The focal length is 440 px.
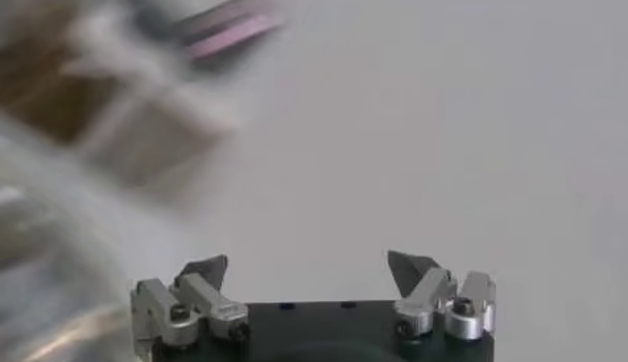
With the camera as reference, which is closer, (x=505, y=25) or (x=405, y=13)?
(x=505, y=25)

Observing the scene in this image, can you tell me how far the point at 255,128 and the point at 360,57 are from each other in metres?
0.189

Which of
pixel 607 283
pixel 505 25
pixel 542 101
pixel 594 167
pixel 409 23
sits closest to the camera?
pixel 607 283

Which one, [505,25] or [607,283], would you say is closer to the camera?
[607,283]

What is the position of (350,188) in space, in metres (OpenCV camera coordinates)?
(0.047, 0.009, 0.581)

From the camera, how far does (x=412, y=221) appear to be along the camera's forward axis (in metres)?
0.527

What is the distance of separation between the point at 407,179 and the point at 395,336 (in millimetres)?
412

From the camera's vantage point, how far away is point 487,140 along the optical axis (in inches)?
20.01

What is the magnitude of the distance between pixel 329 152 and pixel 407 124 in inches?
4.41

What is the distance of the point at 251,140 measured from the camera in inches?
25.52

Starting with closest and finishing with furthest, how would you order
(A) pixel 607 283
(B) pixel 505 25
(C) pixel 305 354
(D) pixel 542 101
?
(C) pixel 305 354
(A) pixel 607 283
(D) pixel 542 101
(B) pixel 505 25

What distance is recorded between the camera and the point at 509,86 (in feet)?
1.698

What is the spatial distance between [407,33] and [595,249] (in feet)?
1.236

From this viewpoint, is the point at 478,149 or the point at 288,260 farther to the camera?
the point at 288,260

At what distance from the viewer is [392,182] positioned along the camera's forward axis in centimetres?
55.9

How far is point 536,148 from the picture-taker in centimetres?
46.2

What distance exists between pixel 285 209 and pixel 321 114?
14.7 centimetres

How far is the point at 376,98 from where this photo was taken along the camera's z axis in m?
0.609

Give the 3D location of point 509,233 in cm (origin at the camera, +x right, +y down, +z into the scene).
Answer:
(19.5, 5.2, 44.2)

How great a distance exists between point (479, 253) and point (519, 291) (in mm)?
56

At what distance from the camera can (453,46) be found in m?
0.583

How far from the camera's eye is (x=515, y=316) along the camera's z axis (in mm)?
403

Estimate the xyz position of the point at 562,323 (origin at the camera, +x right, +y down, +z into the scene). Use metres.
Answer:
(0.210, 0.120, 0.376)
